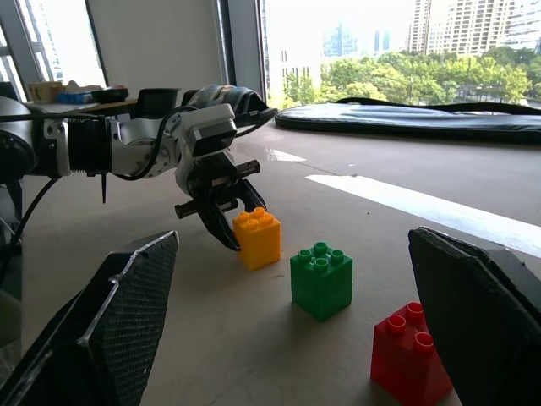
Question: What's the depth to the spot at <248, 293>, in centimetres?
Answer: 25.9

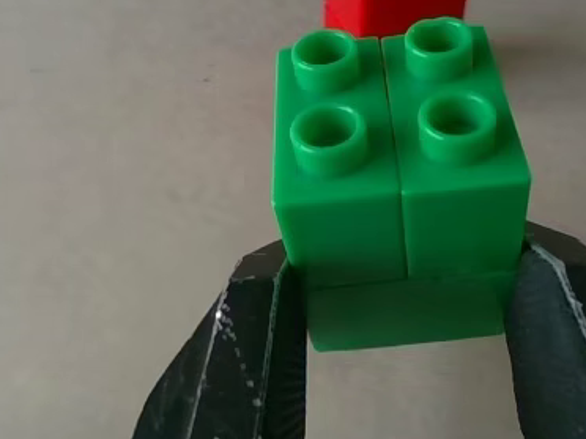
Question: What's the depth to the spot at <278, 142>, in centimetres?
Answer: 8.9

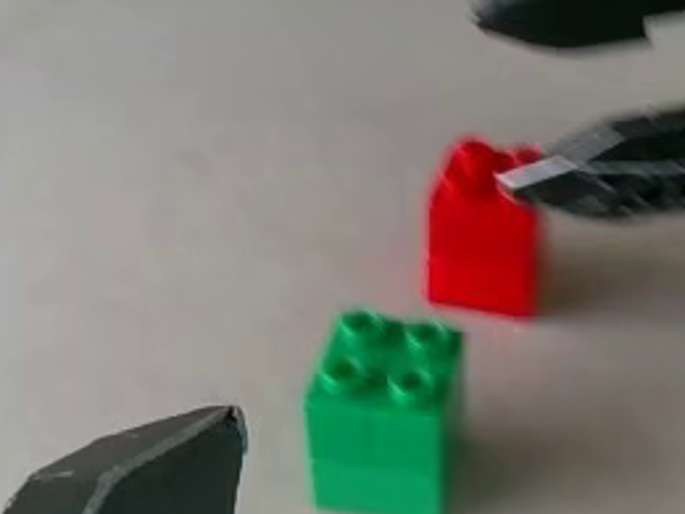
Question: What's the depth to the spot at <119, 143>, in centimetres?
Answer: 37.5

